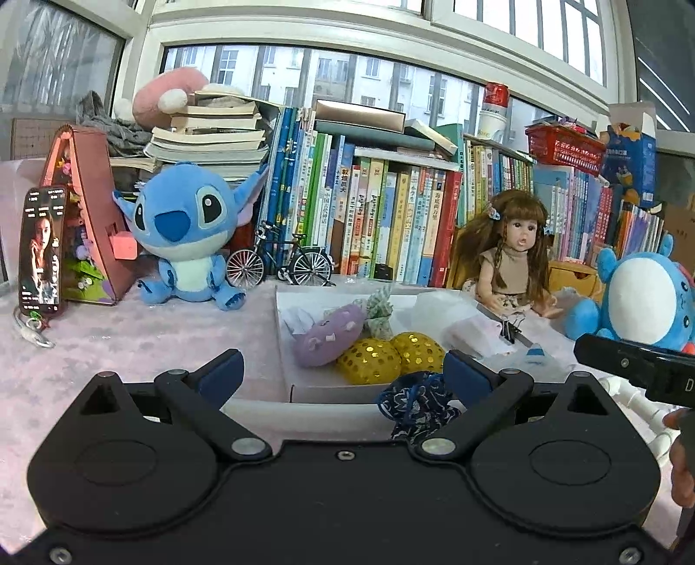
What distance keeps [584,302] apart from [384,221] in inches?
15.85

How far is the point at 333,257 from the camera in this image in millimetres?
598

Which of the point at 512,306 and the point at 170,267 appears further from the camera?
the point at 512,306

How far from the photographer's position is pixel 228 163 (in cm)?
45.6

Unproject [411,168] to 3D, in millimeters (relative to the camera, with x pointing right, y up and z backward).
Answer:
(123, 196, -578)

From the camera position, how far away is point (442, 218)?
0.60 metres

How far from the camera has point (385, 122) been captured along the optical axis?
0.54 m

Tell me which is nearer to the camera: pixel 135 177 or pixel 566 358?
pixel 566 358

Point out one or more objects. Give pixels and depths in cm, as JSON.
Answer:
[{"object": "purple plush pouch", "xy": [328, 334], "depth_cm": 28.7}, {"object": "green scrunchie", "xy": [377, 311], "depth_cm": 37.1}, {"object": "pink toy house", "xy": [87, 208], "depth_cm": 31.6}, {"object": "blue plush", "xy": [185, 234], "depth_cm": 35.5}]

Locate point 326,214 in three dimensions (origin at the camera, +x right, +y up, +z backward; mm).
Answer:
(-33, 104, -567)

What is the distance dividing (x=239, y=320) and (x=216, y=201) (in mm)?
151

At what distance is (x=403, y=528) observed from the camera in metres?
0.04

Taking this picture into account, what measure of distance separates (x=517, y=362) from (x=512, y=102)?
90.0 cm

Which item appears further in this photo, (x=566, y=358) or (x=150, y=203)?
(x=566, y=358)

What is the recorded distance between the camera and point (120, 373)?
0.25 metres

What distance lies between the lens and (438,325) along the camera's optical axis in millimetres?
388

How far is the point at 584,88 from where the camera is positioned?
0.65 m

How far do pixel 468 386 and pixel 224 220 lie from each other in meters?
0.36
